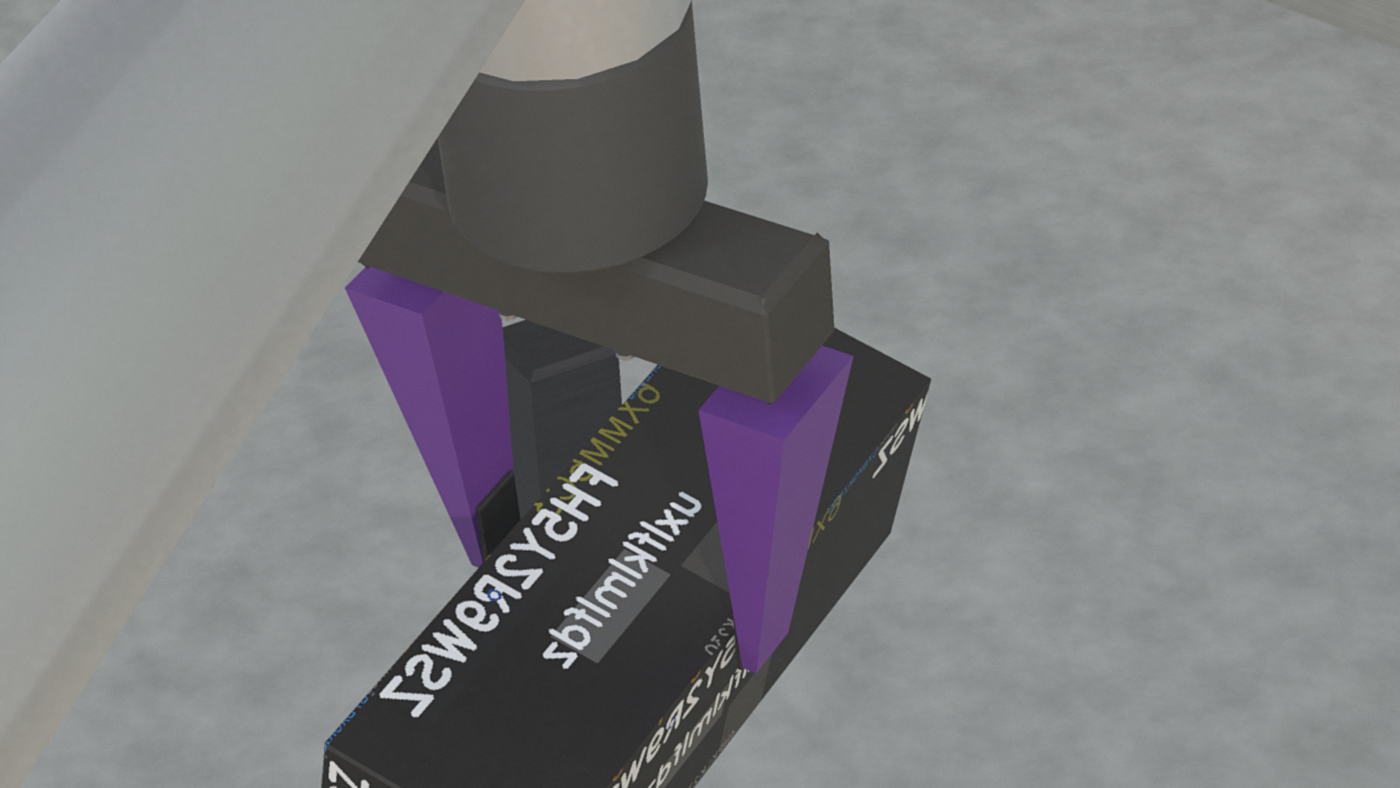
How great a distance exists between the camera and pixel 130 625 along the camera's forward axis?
282.0cm

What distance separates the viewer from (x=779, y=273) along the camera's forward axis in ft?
2.66

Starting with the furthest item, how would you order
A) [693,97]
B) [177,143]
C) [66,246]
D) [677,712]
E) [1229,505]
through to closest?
[1229,505]
[677,712]
[693,97]
[177,143]
[66,246]

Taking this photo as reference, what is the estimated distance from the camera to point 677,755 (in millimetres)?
909

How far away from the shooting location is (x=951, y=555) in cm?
284.9

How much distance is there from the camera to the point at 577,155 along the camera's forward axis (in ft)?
2.59

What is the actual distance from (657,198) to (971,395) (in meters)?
2.25

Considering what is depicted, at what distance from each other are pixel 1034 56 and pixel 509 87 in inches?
111.33

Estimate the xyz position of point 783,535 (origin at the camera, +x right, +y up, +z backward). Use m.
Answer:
(0.021, -0.035, -0.864)

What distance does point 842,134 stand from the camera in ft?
11.31

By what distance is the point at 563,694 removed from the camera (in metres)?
0.88

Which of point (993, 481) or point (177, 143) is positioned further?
point (993, 481)

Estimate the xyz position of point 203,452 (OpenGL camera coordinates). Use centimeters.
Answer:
(-6.9, -0.8, -48.7)

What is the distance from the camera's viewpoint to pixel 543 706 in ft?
2.86

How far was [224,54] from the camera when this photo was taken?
0.53m

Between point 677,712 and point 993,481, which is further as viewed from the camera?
point 993,481

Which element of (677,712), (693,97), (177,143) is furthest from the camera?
(677,712)

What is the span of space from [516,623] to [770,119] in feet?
8.59

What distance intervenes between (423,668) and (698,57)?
9.043ft

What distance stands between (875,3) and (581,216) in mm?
2913

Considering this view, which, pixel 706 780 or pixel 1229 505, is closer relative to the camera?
pixel 706 780

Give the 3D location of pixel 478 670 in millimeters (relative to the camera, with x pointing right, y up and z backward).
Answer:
(-55, -69, -877)

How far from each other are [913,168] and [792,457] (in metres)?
2.56
